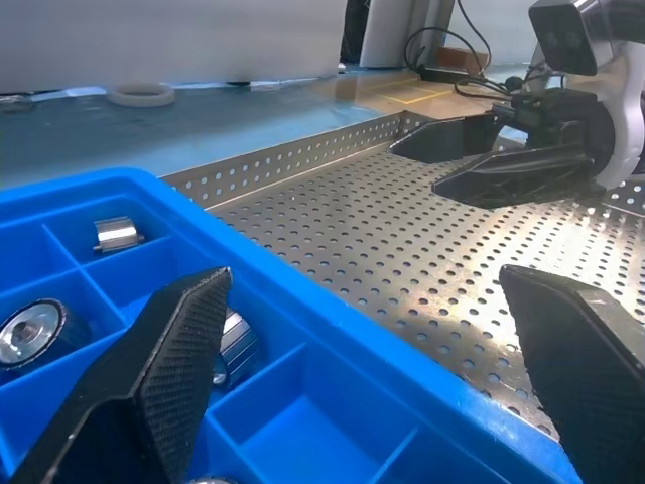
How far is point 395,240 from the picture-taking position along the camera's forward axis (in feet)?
1.09

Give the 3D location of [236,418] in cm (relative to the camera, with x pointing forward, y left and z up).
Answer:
(15.3, 3.4, -6.9)

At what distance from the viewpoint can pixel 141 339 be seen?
0.221 ft

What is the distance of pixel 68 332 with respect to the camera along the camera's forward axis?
0.17 metres

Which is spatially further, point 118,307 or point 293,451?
point 118,307

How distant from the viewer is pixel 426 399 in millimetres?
138

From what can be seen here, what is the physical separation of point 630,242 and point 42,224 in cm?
47.3

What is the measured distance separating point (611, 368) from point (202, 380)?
0.07 m

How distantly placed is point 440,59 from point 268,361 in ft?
3.57

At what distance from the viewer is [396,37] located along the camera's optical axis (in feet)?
3.32

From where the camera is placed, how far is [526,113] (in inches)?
9.10

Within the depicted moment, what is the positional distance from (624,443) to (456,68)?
1.11m

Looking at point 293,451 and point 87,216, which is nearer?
point 293,451

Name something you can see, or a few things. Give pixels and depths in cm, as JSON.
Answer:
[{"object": "steel tray", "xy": [402, 252], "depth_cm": 32.0}]

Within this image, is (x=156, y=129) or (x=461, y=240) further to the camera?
(x=156, y=129)

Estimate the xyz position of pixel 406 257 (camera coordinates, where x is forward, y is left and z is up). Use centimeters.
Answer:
(31.3, -6.5, -1.1)

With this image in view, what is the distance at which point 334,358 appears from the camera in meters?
0.16

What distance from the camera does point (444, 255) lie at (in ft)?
1.05
